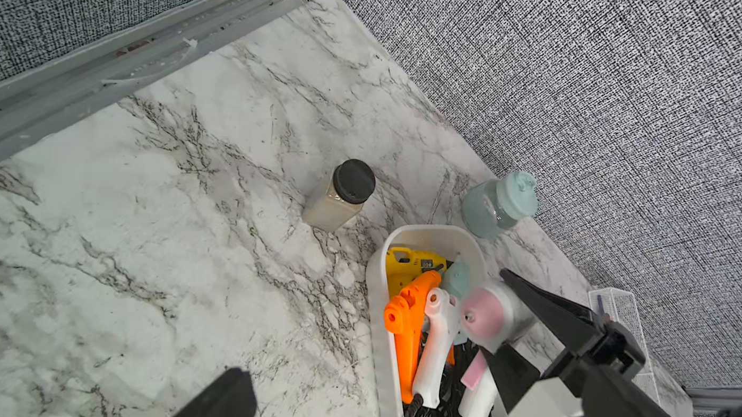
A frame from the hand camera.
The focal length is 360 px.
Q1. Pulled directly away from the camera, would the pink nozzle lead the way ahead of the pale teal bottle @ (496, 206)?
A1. No.

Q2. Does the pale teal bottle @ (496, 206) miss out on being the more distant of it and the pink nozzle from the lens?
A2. No.

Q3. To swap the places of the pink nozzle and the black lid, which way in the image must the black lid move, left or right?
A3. Right.

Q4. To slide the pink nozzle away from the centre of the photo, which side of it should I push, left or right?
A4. Left.

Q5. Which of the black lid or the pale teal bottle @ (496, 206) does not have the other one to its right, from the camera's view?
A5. The pale teal bottle.

